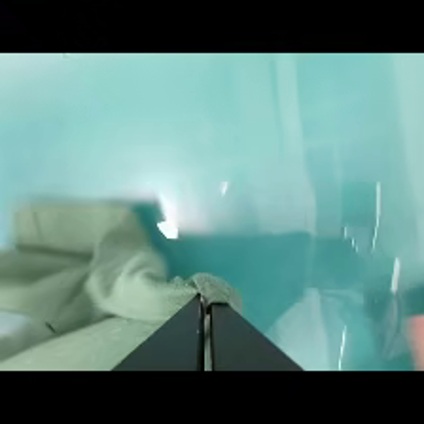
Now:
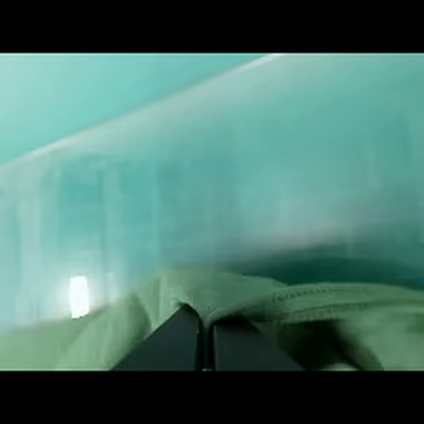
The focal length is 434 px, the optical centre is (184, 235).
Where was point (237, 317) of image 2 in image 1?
on the gripper
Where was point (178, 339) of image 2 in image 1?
on the gripper
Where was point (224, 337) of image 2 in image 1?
on the gripper
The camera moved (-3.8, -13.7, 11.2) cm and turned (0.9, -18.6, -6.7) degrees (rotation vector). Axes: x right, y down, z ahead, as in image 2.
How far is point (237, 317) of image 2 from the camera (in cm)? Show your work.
Same point in image 1: it moves with the camera, so can't triangulate
Estimated depth: about 14.2 cm
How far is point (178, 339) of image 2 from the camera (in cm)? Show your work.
Same point in image 1: it moves with the camera, so can't triangulate
Estimated depth: about 12.5 cm
